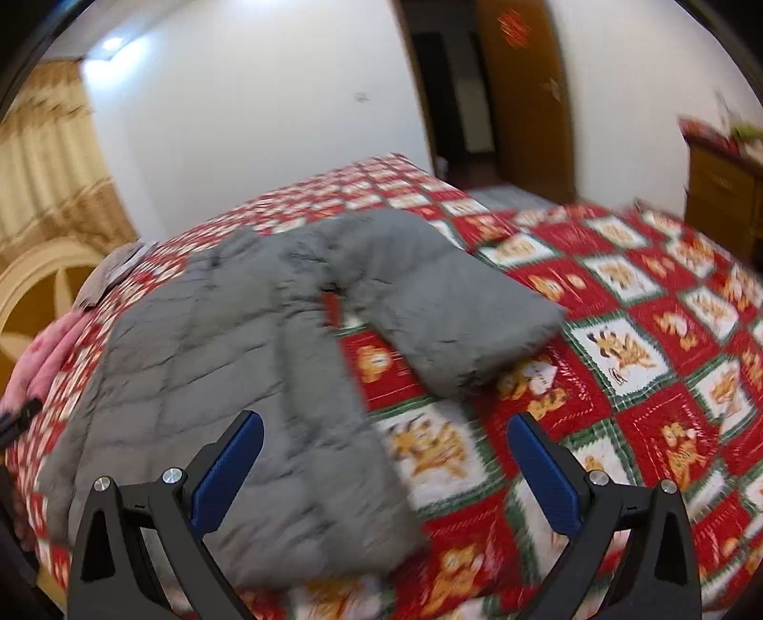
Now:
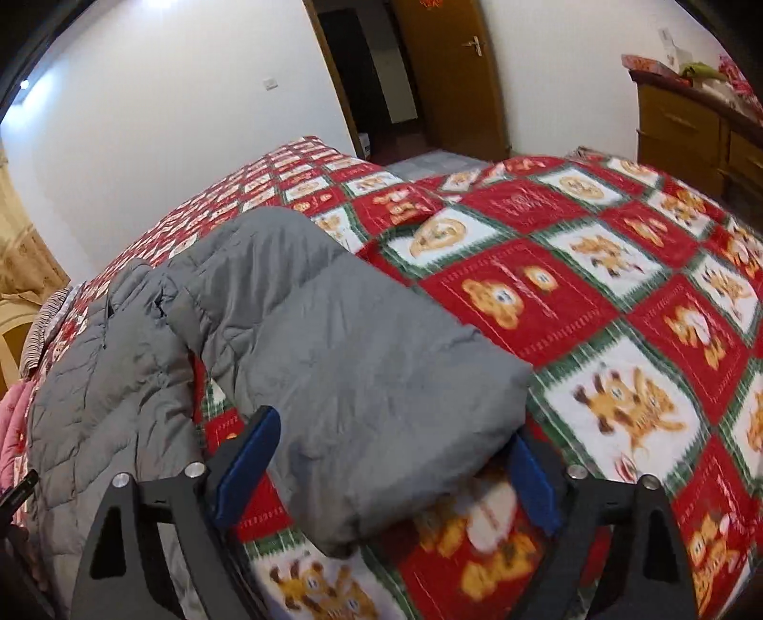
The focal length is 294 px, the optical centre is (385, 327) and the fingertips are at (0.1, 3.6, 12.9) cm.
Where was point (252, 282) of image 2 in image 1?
[391, 253]
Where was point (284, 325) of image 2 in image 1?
[418, 283]
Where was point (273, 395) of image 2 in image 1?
[411, 321]
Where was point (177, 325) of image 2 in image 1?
[323, 272]
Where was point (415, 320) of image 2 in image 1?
[509, 285]
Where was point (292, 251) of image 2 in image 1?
[421, 240]
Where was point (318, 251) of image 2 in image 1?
[440, 243]
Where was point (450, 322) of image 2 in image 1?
[528, 289]
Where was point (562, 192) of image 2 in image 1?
[601, 234]
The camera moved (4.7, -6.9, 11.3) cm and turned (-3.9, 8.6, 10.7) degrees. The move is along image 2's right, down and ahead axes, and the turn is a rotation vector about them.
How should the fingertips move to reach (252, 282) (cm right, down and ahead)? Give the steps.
In image 1: (391, 253)
Lens distortion: too large to triangulate
Depth by eye: about 22.0 cm
Right of the camera: about -10.8 cm
Down from the camera: about -3.7 cm
From the fingertips = (right, down, depth) - fingertips = (-10.8, -3.7, 22.0) - (0.1, 3.6, 12.9) = (-10.9, -7.3, 9.1) cm
Would closing now pinch that exact spot? no
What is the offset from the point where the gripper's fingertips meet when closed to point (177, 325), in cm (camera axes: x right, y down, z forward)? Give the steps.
In image 1: (323, 272)
Lens distortion: too large to triangulate
Depth by eye: about 20.7 cm
Right of the camera: about -17.9 cm
Down from the camera: about -0.2 cm
From the fingertips = (right, down, depth) - fingertips = (-17.9, -0.2, 20.7) - (0.1, 3.6, 12.9) = (-18.0, -3.8, 7.8) cm
Would closing now pinch that exact spot? no
